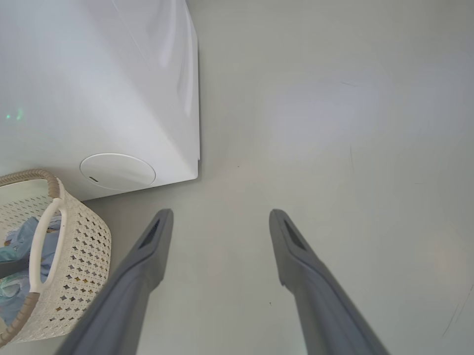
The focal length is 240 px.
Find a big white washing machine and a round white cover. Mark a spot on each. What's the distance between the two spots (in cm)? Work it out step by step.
Big white washing machine: pixel (60, 98), depth ~ 23.6 cm
Round white cover: pixel (117, 171), depth ~ 35.6 cm
Difference in the image plane ~ 7.1 cm
Depth difference = 35.6 - 23.6 = 12.0 cm
Distance = sqrt(difference in the image plane**2 + depth difference**2) = sqrt(7.1**2 + 12.0**2) = 13.9 cm
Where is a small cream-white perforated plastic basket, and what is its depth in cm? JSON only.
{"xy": [87, 246], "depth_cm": 33.0}
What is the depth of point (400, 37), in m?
0.432
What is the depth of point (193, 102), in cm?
43.7
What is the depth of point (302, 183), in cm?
35.3
